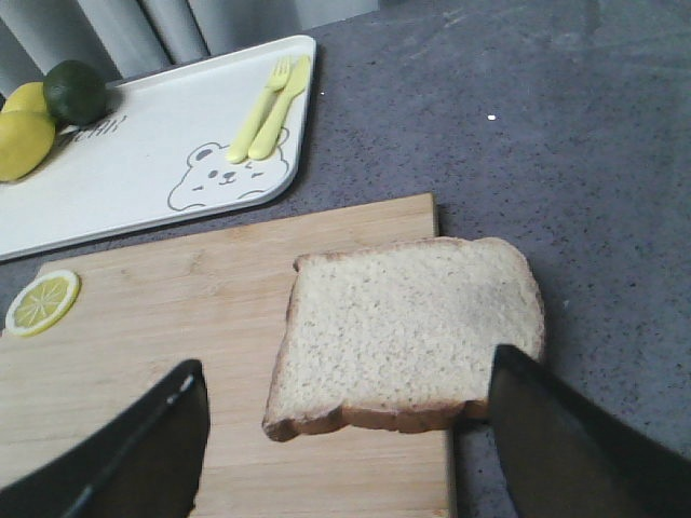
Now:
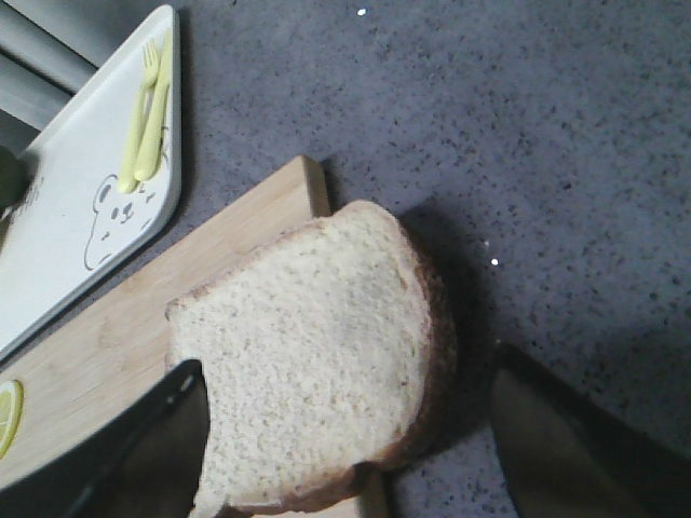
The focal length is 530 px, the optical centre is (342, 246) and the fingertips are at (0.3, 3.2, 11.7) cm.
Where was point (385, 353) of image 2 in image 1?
[503, 338]
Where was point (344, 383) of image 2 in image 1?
[465, 349]
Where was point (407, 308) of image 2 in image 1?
[525, 315]
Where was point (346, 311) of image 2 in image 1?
[473, 304]
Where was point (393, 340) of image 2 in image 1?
[511, 332]
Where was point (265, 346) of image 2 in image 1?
[394, 309]
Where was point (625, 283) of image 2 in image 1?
[662, 353]
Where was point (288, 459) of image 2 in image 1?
[407, 386]
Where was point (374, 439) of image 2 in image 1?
[485, 389]
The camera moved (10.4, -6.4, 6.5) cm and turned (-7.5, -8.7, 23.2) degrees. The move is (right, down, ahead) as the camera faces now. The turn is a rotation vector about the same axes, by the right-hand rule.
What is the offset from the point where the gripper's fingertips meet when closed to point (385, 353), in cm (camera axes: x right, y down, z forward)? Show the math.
Same point in image 1: (503, 338)
Lens distortion: small
Without the rotation = (503, 338) rotated by (7.5, 8.7, -23.2) degrees = (604, 182)
Disparity in x = 604 - 385 = 219 px
Pixels from centre = 604 - 342 = 262 px
Depth = (focal length · move right - pixels from centre · move ahead) / disparity = (530 · 10.4 - 262 · 6.5) / 219 = (5512 - 1703) / 219 = 3809 / 219 = 17.4 cm
Right of the camera = (x - centre x) · depth / focal length = (385 - 342) · 17.4 / 530 = 1.4 cm
Down from the camera = (y - centre y) · depth / focal length = (353 - 246) · 17.4 / 530 = 3.5 cm
Offset = (right, down, depth) - fingertips = (1.4, 3.5, 17.4) - (0.3, 3.2, 11.7) = (1.1, 0.3, 5.7) cm
Would closing now pinch that exact spot? no
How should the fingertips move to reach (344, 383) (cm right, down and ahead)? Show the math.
Same point in image 1: (465, 349)
Lens distortion: small
Without the rotation = (465, 349) rotated by (7.5, 8.7, -23.2) degrees = (568, 208)
Disparity in x = 568 - 344 = 224 px
Pixels from centre = 568 - 342 = 226 px
Depth = (focal length · move right - pixels from centre · move ahead) / disparity = (530 · 10.4 - 226 · 6.5) / 224 = (5512 - 1469) / 224 = 4043 / 224 = 18.0 cm
Right of the camera = (x - centre x) · depth / focal length = (344 - 342) · 18.0 / 530 = 0.1 cm
Down from the camera = (y - centre y) · depth / focal length = (383 - 246) · 18.0 / 530 = 4.7 cm
Offset = (right, down, depth) - fingertips = (0.1, 4.7, 18.0) - (0.3, 3.2, 11.7) = (-0.2, 1.5, 6.3) cm
Would closing now pinch that exact spot? no
